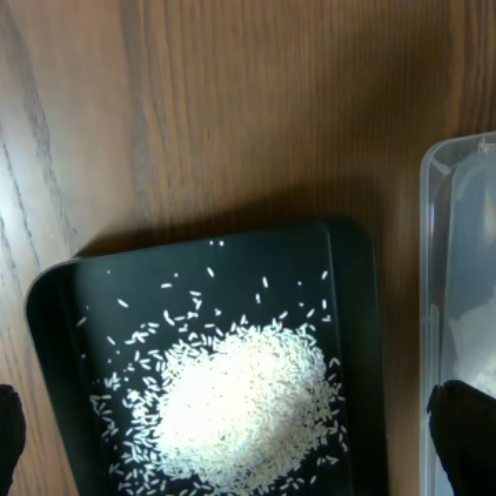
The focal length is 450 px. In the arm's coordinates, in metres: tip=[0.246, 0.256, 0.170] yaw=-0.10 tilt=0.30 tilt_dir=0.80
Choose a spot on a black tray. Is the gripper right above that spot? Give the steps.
Black tray: pixel (290, 254)
Going straight down, the gripper lands at: (166, 237)
Offset right in the picture ≈ 0.077 m
Offset up in the picture ≈ -0.011 m
Picture right, in the arm's axes = (cos(yaw), sin(yaw)) = (cos(-0.10), sin(-0.10)) = (0.995, -0.100)
Picture up, in the arm's axes = (-sin(yaw), cos(yaw)) = (0.100, 0.995)
Move = offset right · picture right + offset up · picture up = 0.077 · (0.995, -0.100) + (-0.011) · (0.100, 0.995) = (0.076, -0.019) m
New position = tip + move = (0.246, 0.256) + (0.076, -0.019) = (0.322, 0.237) m
Distance to move = √(0.076² + (-0.019)²) = 0.078 m
Lined up (within 0.02 m)? 0.078 ≥ 0.02, so no
